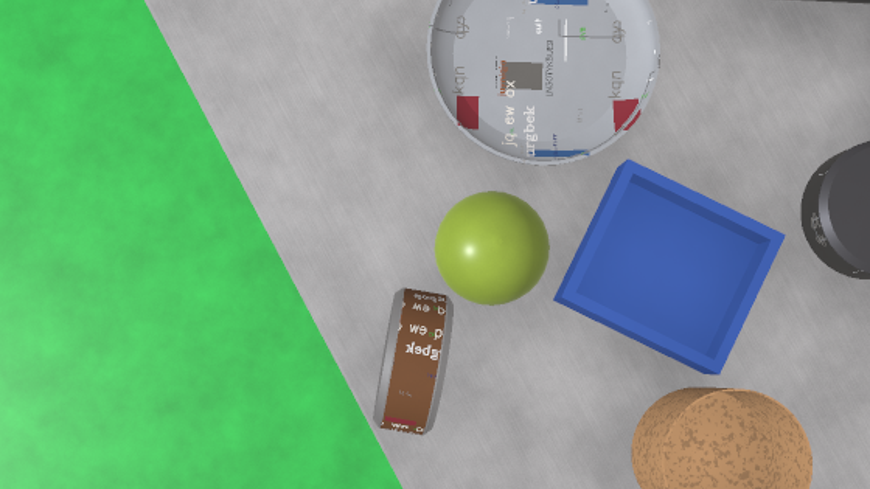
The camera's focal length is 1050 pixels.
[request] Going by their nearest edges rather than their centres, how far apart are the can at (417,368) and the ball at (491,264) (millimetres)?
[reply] 6
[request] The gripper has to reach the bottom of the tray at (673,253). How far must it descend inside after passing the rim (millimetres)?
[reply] 21
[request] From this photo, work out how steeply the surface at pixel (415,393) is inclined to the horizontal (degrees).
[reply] 26
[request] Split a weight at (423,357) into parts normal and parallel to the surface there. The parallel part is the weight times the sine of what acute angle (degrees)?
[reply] 3
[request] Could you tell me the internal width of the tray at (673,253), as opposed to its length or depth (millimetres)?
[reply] 82
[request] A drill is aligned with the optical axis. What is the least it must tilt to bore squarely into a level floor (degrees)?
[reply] 8
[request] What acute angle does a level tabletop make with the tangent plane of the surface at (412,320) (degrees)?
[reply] 32
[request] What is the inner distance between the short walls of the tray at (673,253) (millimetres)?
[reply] 94
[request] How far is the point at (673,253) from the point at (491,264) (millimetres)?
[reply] 137
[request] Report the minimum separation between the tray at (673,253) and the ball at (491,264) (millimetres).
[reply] 17
